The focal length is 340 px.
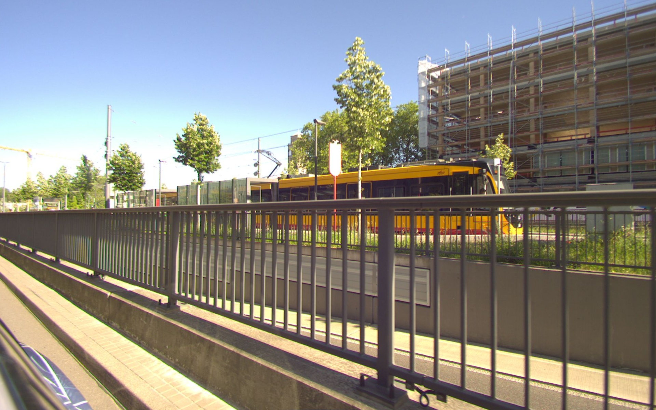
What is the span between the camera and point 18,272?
771 centimetres

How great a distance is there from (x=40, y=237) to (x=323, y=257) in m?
6.62

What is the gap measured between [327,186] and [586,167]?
3186cm

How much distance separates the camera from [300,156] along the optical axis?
67989mm

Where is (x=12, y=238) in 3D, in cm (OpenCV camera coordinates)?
(-951, 102, 1043)

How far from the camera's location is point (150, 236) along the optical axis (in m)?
3.93

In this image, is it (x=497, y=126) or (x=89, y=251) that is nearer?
(x=89, y=251)

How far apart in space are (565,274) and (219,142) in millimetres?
15267

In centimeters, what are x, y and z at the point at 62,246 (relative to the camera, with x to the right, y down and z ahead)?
(-476, 75, 623)

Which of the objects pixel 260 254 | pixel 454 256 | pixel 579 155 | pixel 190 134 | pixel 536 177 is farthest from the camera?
pixel 536 177

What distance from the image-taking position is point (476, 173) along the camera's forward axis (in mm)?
13079

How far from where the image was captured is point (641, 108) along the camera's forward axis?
34.9 meters

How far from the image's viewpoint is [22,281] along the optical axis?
6.76 meters

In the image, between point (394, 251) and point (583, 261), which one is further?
point (394, 251)

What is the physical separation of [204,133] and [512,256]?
48.0ft

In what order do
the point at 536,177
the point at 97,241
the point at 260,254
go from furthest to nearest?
the point at 536,177
the point at 260,254
the point at 97,241

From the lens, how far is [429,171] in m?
14.2

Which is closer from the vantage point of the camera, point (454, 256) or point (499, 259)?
point (499, 259)

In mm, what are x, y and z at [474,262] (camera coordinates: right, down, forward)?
(3024, 1136, 6799)

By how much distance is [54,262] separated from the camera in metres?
6.50

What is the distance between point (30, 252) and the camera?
816cm

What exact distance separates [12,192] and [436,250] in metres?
72.0

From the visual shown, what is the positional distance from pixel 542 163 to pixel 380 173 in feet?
102
